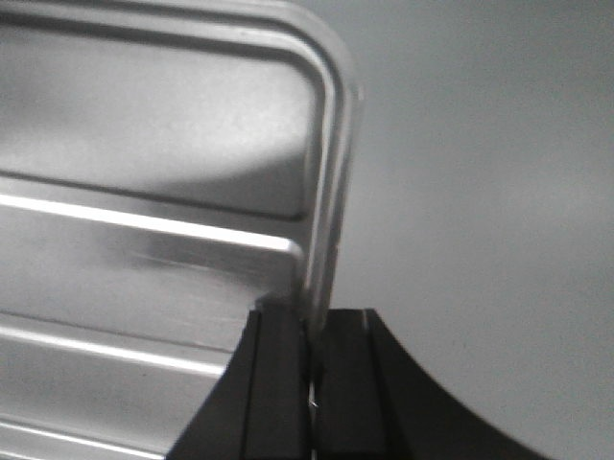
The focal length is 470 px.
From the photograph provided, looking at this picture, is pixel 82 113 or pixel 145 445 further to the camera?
pixel 145 445

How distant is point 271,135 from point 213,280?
44 millimetres

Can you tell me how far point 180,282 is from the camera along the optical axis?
130 millimetres

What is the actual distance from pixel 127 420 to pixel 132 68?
0.362ft

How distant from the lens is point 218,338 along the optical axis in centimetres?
13.7

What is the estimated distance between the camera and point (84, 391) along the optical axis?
0.152 metres

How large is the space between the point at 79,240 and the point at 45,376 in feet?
0.178

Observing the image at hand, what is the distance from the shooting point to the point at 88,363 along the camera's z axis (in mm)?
147

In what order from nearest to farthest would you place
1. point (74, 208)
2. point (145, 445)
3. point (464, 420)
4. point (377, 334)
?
point (464, 420) → point (377, 334) → point (74, 208) → point (145, 445)

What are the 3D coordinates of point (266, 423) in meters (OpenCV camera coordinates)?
(-0.006, 0.033, 0.074)

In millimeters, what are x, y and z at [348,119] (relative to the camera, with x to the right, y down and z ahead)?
(10, -22, 108)

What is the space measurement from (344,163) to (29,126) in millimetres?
81

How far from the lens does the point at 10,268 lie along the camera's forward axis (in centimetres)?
13.6

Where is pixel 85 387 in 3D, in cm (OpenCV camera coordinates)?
(-7.0, 5.6, 15.1)

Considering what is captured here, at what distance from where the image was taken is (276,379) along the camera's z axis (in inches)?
3.32

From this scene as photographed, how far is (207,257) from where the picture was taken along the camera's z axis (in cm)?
12.7

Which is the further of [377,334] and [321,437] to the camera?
[377,334]

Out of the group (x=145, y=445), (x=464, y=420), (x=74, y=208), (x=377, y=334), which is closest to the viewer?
(x=464, y=420)

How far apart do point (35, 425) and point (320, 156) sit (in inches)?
5.35

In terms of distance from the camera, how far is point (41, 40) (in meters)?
0.115

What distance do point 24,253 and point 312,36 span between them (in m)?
0.099

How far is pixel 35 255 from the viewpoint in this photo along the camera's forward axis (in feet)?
0.435

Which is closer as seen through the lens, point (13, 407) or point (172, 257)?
point (172, 257)
